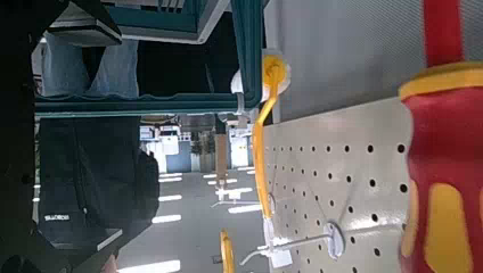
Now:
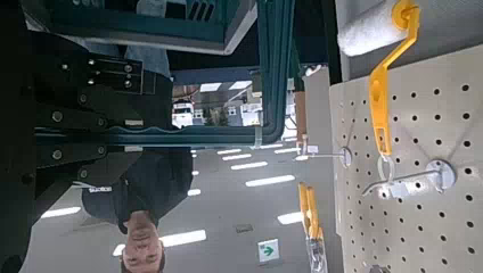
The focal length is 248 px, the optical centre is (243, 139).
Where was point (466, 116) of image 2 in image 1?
[348, 179]
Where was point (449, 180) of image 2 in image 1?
[339, 247]
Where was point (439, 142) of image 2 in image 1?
[332, 203]
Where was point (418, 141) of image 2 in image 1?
[318, 199]
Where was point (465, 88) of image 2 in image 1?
[346, 148]
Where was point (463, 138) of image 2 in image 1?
[347, 202]
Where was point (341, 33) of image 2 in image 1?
[232, 82]
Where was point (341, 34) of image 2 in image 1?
[232, 83]
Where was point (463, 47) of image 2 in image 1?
[355, 103]
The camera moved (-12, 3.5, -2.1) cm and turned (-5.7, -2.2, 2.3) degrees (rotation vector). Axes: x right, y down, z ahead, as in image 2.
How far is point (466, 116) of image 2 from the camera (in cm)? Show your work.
In image 1: (348, 179)
Lens distortion: small
Corrected for the turn = (348, 179) rotated by (5.7, 2.2, -2.3) degrees = (359, 150)
Parallax in x = 359 - 466 = -107 px
Pixels from centre = 359 - 243 = 116 px
Depth = (focal length * move right - pixels from centre * move ahead) / parallax = (248 * (-12) - 116 * (-2.1)) / (-107) = (-2976 - (-243.6)) / (-107) = -2732.4 / (-107) = 25.5 cm
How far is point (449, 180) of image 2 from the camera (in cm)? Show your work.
In image 1: (339, 247)
Lens distortion: small
Corrected for the turn = (339, 247) rotated by (5.7, 2.2, -2.3) degrees = (350, 216)
Parallax in x = 350 - 449 = -99 px
Pixels from centre = 350 - 243 = 107 px
Depth = (focal length * move right - pixels from centre * move ahead) / parallax = (248 * (-12) - 107 * (-2.1)) / (-99) = (-2976 - (-224.7)) / (-99) = -2751.3 / (-99) = 27.8 cm
